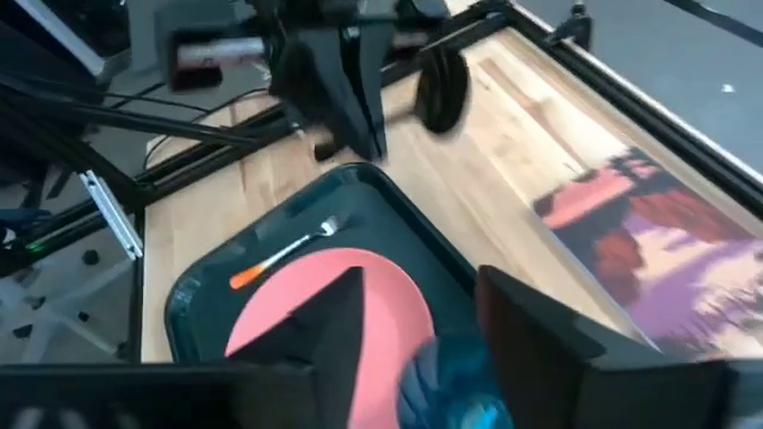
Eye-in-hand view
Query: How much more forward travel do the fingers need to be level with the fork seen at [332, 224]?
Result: 409mm.
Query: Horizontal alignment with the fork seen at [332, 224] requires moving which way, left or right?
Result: Left.
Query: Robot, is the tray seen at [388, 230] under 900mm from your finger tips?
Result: Yes.
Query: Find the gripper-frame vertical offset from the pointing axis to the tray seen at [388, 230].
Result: Down by 143mm.
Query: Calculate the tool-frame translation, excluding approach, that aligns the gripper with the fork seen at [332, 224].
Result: Left by 91mm; down by 147mm.
